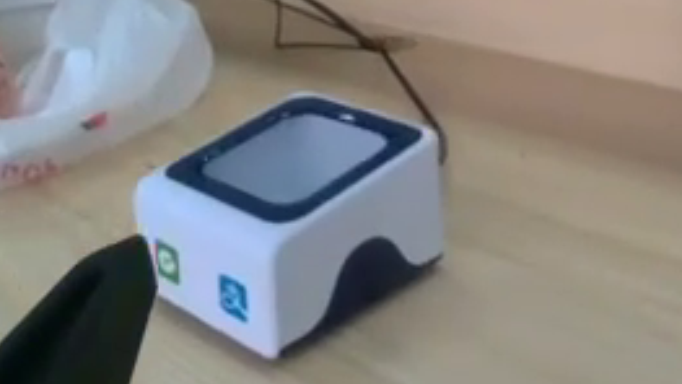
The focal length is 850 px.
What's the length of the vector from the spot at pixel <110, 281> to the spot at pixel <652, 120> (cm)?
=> It's about 52.1 cm.
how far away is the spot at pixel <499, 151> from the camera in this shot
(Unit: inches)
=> Roughly 21.3 in.
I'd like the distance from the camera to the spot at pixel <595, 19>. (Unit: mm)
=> Roughly 648 mm.
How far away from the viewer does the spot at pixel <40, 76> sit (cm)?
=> Around 59.2 cm.
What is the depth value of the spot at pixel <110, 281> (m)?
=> About 0.110 m.
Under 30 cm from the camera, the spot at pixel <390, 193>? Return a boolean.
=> False
